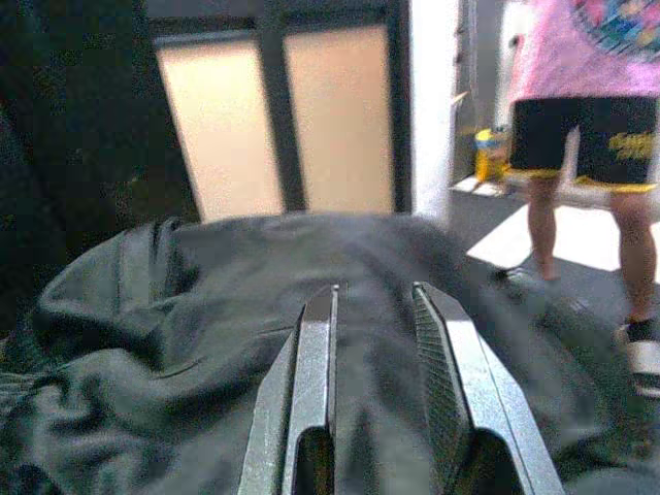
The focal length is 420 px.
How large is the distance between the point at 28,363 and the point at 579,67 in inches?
41.41

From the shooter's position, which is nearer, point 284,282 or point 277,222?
point 284,282

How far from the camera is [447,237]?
290 mm

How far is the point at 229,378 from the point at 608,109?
1.021 m

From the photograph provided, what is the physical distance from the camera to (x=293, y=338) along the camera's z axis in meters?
0.083

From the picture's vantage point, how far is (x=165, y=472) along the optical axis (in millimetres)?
136

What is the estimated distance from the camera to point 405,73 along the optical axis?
91.5 cm

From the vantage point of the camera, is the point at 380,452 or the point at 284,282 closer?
the point at 380,452

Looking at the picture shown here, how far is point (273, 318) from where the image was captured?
0.191 m

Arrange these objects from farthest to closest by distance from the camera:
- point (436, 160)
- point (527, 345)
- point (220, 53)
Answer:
point (436, 160) > point (220, 53) > point (527, 345)

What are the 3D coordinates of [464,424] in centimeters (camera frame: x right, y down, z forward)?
(2.2, 2.9, 6.8)

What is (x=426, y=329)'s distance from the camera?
94mm

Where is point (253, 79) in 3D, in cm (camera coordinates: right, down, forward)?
(-13.9, -29.5, 75.8)

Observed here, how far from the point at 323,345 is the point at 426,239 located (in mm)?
214

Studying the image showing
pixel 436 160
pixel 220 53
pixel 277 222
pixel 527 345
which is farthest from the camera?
pixel 436 160

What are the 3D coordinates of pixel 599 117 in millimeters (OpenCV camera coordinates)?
(582, -271, 900)

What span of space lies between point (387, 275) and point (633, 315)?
107.1cm

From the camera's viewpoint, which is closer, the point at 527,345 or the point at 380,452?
the point at 380,452

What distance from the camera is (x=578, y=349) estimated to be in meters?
0.205

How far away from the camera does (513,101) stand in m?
1.008

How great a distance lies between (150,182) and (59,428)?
274mm

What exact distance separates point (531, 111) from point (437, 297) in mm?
1035

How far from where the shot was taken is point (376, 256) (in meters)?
0.253
